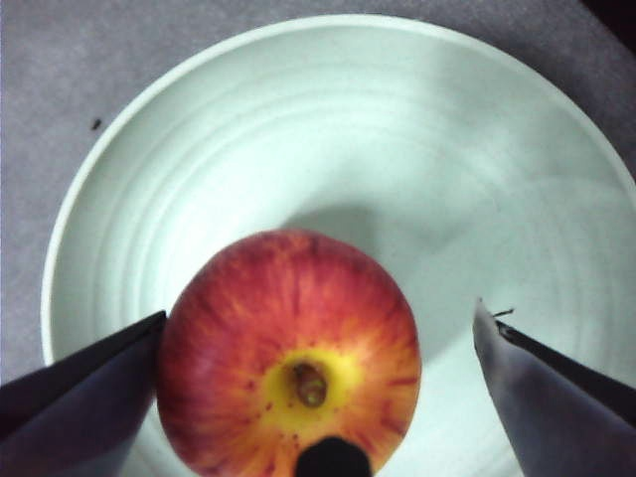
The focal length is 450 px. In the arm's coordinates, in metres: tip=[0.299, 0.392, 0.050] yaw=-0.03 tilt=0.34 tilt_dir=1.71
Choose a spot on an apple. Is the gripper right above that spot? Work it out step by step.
Apple: pixel (290, 347)
Spot straight below the gripper: (325, 323)
Offset right in the image ~ -0.006 m
Offset up in the image ~ 0.003 m
Image right, in the arm's axes = (cos(yaw), sin(yaw)) = (cos(-0.03), sin(-0.03)) = (1.000, -0.030)
Image up, in the arm's axes = (-sin(yaw), cos(yaw)) = (0.030, 1.000)
Move = offset right * image right + offset up * image up = -0.006 * (1.000, -0.030) + 0.003 * (0.030, 1.000) = (-0.006, 0.003) m
Goal = tip + move = (0.299, 0.392) + (-0.006, 0.003) = (0.293, 0.395) m
Distance to move = sqrt((-0.006)**2 + 0.003**2) = 0.007 m
Lined up (within 0.02 m)? 0.007 < 0.02, so yes
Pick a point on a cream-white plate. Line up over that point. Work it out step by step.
Cream-white plate: pixel (396, 136)
Spot straight below the gripper: (325, 323)
Offset right in the image ~ 0.022 m
Offset up in the image ~ 0.062 m
Image right, in the arm's axes = (cos(yaw), sin(yaw)) = (cos(-0.03), sin(-0.03)) = (1.000, -0.030)
Image up, in the arm's axes = (-sin(yaw), cos(yaw)) = (0.030, 1.000)
Move = offset right * image right + offset up * image up = 0.022 * (1.000, -0.030) + 0.062 * (0.030, 1.000) = (0.024, 0.061) m
Goal = tip + move = (0.299, 0.392) + (0.024, 0.061) = (0.323, 0.453) m
Distance to move = sqrt(0.024**2 + 0.061**2) = 0.066 m
Lined up to begin with (within 0.02 m)? 0.066 >= 0.02, so no
